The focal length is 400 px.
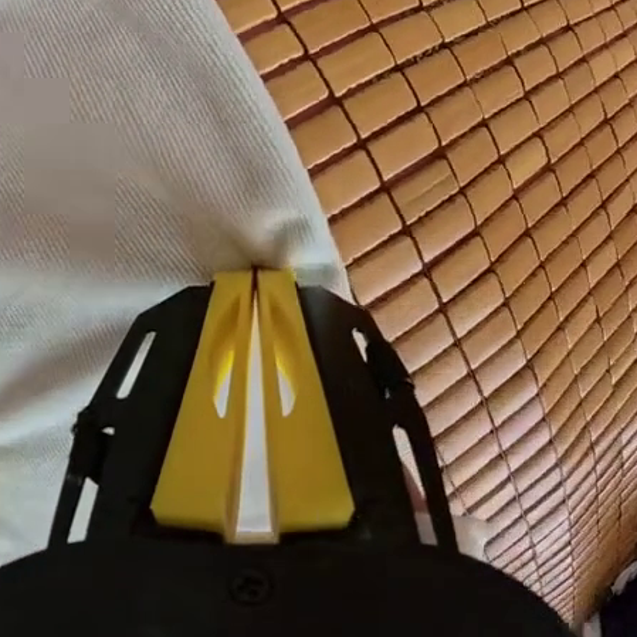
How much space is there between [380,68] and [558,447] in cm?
29.2

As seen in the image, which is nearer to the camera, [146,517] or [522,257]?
[146,517]

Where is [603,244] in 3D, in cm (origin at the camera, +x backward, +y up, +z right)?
(-25.7, 4.8, 21.5)

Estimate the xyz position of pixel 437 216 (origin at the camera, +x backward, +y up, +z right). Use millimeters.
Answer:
(-206, 53, 65)

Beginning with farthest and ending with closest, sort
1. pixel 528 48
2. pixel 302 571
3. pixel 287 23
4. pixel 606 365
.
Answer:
pixel 606 365 > pixel 528 48 > pixel 287 23 > pixel 302 571

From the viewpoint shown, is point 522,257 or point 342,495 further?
point 522,257

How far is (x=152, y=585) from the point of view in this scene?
0.149 feet

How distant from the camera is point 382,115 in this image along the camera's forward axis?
183 mm

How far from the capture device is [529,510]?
289mm

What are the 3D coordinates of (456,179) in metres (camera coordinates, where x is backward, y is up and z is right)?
(-0.204, 0.073, 0.077)

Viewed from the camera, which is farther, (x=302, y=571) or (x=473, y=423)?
(x=473, y=423)

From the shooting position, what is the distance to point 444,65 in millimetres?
189

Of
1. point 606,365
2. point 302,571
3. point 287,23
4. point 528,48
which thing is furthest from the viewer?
point 606,365

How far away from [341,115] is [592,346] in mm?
253

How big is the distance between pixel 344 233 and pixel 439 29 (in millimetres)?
133

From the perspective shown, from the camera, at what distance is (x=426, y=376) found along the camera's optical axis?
22.8 cm

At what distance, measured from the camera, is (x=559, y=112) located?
0.221m

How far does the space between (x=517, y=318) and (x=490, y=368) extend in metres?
0.035

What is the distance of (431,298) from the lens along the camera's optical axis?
0.710ft

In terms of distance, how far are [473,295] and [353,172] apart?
100 mm

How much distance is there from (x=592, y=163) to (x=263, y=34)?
0.789ft

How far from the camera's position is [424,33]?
0.596ft

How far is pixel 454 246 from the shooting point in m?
0.214
